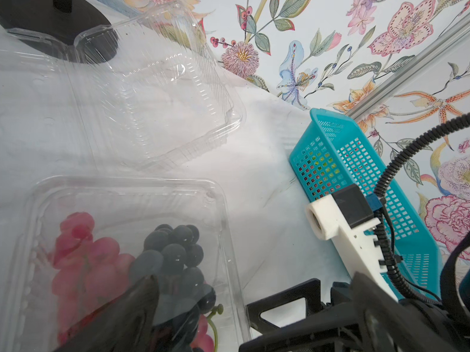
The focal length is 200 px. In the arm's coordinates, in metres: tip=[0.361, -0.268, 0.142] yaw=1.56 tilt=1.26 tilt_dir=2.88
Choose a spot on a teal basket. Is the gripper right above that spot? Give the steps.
Teal basket: pixel (334, 157)
Going straight down, the gripper lands at: (165, 316)
Gap right in the picture ≈ 0.179 m
Gap up in the picture ≈ 0.205 m
Picture right, in the arm's axes = (cos(yaw), sin(yaw)) = (cos(1.56), sin(1.56)) = (0.011, 1.000)
Picture up, in the arm's axes = (-sin(yaw), cos(yaw)) = (-1.000, 0.011)
Move = gap right × picture right + gap up × picture up = 0.179 × (0.011, 1.000) + 0.205 × (-1.000, 0.011) = (-0.203, 0.181) m
New position = tip + move = (0.361, -0.268) + (-0.203, 0.181) = (0.158, -0.087) m
Distance to move = √((-0.203)² + 0.181²) = 0.272 m
Lined up (within 0.02 m)? 0.272 ≥ 0.02, so no
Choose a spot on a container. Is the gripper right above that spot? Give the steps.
Container: pixel (130, 205)
Going straight down, the gripper lands at: (165, 316)
Gap right in the picture ≈ -0.058 m
Gap up in the picture ≈ 0.082 m
Picture right, in the arm's axes = (cos(yaw), sin(yaw)) = (cos(1.56), sin(1.56)) = (0.011, 1.000)
Picture up, in the arm's axes = (-sin(yaw), cos(yaw)) = (-1.000, 0.011)
Move = gap right × picture right + gap up × picture up = -0.058 × (0.011, 1.000) + 0.082 × (-1.000, 0.011) = (-0.083, -0.057) m
New position = tip + move = (0.361, -0.268) + (-0.083, -0.057) = (0.278, -0.325) m
Distance to move = √((-0.083)² + (-0.057)²) = 0.101 m
Lined up (within 0.02 m)? 0.101 ≥ 0.02, so no
